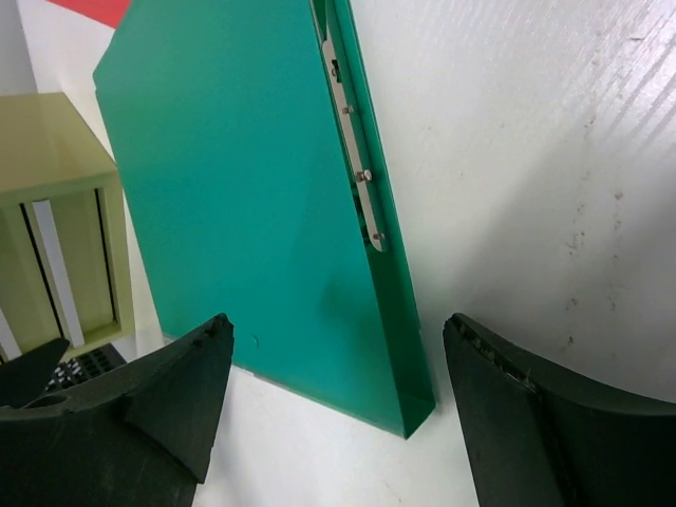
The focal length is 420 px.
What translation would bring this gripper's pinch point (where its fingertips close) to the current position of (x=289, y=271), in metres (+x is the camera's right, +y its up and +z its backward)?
(-0.024, 0.016, -0.055)

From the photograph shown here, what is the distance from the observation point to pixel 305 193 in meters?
0.175

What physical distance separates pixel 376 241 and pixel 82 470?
115 mm

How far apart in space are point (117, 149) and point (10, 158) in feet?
0.309

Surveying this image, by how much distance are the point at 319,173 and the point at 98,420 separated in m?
0.119

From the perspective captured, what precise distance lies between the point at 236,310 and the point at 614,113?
0.749ft

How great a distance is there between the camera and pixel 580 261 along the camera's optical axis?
11.0 centimetres

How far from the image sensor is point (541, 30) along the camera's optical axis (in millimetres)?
99

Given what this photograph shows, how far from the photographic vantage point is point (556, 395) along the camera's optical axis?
2.94 inches

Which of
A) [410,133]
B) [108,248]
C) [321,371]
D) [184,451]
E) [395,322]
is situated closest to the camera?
[184,451]

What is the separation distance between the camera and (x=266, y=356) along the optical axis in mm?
255

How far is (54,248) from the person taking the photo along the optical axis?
40.1cm

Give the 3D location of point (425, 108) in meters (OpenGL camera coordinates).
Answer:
(0.026, 0.046, -0.129)

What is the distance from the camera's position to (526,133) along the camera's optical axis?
0.358 ft

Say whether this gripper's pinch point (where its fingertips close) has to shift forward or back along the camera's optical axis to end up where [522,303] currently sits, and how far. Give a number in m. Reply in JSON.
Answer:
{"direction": "back", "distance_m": 0.022}

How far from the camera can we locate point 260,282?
9.09 inches

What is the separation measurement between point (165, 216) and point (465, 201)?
259 mm

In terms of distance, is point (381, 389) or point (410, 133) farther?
point (381, 389)

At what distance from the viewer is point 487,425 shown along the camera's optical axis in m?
0.105

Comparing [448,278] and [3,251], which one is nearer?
[448,278]

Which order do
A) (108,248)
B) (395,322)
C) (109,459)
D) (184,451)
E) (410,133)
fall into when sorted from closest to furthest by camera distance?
(109,459)
(184,451)
(410,133)
(395,322)
(108,248)

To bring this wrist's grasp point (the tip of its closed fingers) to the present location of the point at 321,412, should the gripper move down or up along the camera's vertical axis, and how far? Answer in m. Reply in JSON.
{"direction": "down", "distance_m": 0.070}

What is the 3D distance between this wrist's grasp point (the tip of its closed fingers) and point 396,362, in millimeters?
36

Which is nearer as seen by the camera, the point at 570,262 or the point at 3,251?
the point at 570,262

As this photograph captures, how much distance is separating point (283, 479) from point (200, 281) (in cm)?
17.5

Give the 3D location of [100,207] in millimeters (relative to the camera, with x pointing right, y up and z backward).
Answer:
(-240, 48, -409)

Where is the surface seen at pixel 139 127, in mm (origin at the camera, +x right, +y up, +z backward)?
(-148, 94, -300)
